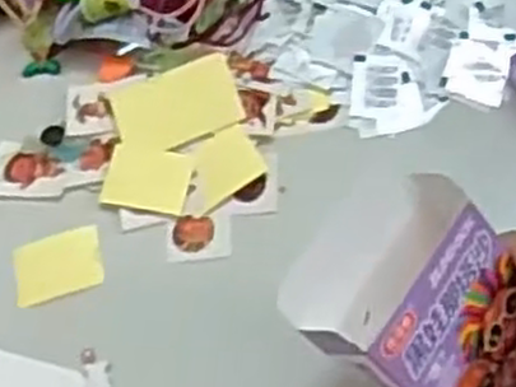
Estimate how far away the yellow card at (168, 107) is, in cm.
46.7
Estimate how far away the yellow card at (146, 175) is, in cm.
45.5
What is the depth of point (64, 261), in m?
0.437
